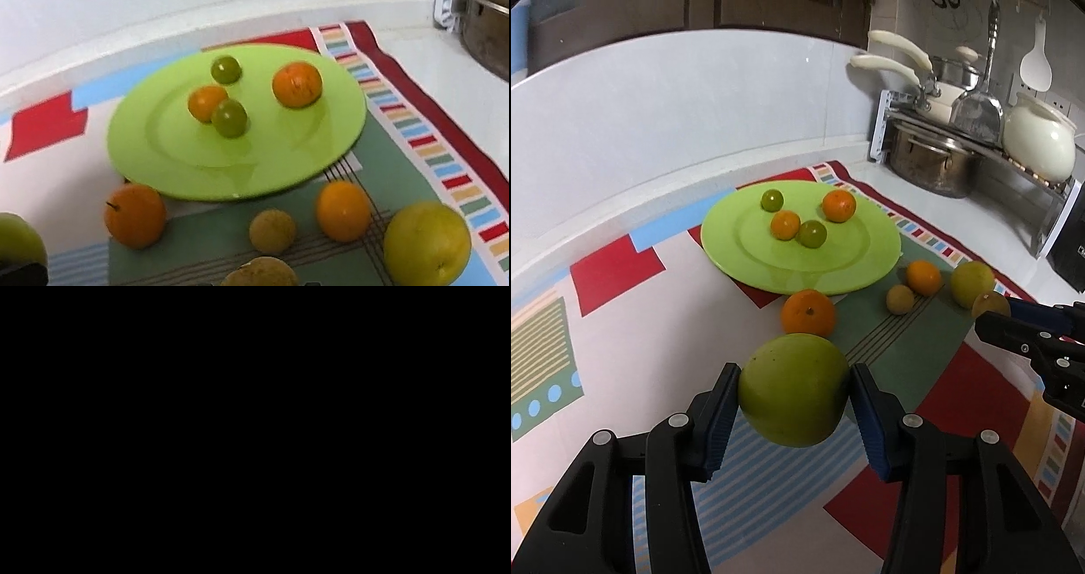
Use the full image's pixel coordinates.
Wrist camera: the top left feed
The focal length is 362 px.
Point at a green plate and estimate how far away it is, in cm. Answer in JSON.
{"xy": [160, 169], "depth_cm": 25.8}
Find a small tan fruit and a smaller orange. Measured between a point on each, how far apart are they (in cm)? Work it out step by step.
Small tan fruit: pixel (272, 232), depth ≈ 20.3 cm
Smaller orange: pixel (343, 210), depth ≈ 20.2 cm
Offset across the image ≈ 4.2 cm
Depth offset = 20.3 - 20.2 = 0.1 cm
Straight-line distance = sqrt(offset across the image^2 + depth offset^2) = sqrt(4.2^2 + 0.1^2) = 4.2 cm
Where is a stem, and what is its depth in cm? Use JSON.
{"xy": [111, 205], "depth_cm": 20.6}
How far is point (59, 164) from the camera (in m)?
0.302
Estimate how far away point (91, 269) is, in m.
0.220
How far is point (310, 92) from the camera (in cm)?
28.6
